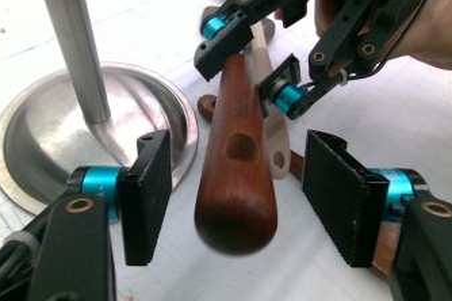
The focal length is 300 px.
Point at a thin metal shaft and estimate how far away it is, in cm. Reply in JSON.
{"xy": [69, 4], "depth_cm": 13.8}
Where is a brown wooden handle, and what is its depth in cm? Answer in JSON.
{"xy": [236, 209], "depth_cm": 6.8}
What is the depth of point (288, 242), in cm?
19.6
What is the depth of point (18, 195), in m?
0.19
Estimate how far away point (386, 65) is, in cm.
32.2
